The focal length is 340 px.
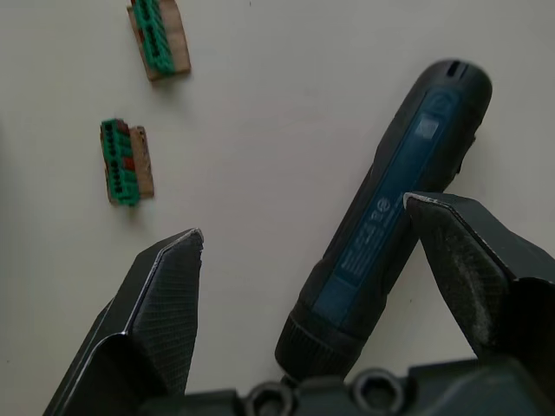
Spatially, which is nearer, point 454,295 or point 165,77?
point 454,295

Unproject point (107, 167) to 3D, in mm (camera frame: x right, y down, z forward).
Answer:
(-85, -19, 168)

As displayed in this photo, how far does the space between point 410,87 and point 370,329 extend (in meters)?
0.110

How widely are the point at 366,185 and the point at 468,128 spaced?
4.7 cm

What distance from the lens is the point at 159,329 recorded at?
0.069 metres

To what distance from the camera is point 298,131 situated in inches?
6.43

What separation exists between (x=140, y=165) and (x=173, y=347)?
4.79 inches

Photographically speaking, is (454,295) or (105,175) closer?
(454,295)

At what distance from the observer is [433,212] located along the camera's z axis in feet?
0.277

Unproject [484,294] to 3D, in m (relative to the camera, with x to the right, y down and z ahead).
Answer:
(0.040, 0.017, 0.065)

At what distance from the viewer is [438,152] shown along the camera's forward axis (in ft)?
0.450

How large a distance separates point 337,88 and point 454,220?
104mm

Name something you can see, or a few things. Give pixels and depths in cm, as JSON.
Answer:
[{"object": "dark blue cylindrical electric screwdriver", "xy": [386, 221], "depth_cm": 13.9}]

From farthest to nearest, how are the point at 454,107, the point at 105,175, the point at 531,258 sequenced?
the point at 105,175, the point at 454,107, the point at 531,258

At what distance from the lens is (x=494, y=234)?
2.63 inches

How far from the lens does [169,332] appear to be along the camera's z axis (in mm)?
73

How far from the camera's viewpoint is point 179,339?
7.6 cm

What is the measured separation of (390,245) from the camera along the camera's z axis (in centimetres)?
13.9
